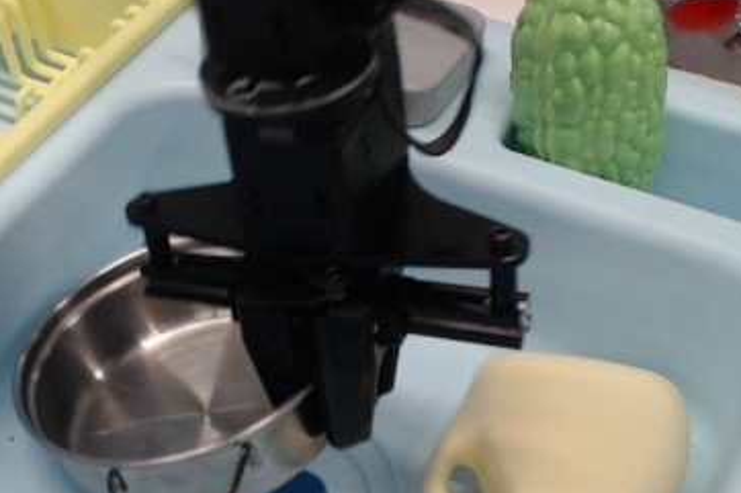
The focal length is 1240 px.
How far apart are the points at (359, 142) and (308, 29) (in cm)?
3.9
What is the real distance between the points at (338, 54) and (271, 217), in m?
0.045
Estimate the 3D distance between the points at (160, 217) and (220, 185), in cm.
1.9
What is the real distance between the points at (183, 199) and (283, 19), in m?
0.078
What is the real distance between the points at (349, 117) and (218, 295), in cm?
7.2
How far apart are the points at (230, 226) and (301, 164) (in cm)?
3.6
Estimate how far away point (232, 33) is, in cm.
26.7
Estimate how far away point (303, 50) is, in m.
0.259
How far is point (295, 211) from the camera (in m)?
0.291
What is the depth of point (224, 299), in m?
0.330
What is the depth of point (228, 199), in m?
0.321
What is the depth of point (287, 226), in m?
0.295
